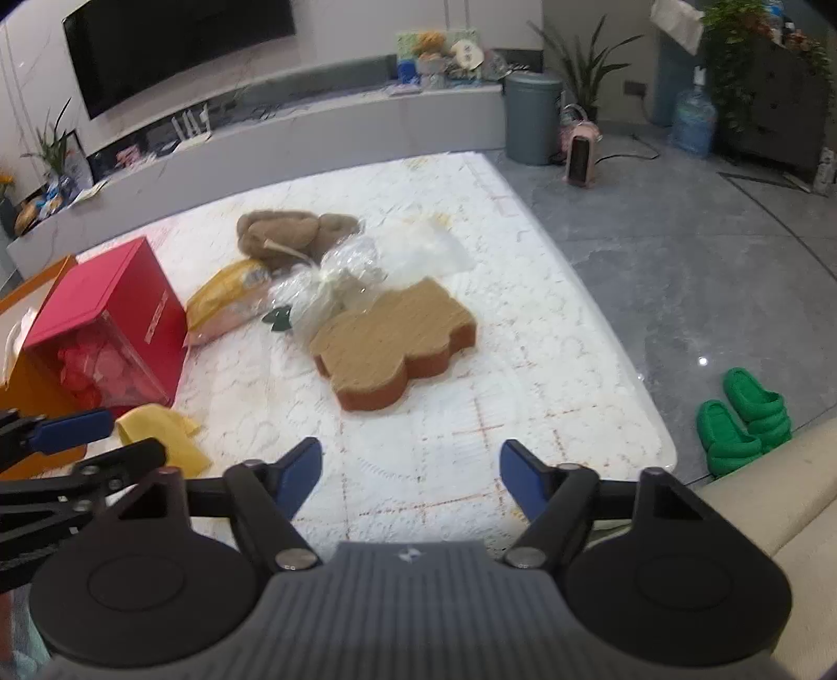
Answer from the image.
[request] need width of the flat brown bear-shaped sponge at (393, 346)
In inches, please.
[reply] 2.7 in
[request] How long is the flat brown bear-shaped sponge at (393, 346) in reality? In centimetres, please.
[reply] 11.0 cm
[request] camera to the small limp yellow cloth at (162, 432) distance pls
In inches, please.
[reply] 9.1 in
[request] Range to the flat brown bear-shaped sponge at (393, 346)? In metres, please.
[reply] 0.270 m
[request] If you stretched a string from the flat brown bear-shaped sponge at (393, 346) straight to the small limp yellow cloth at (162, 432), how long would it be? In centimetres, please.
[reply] 17.7 cm
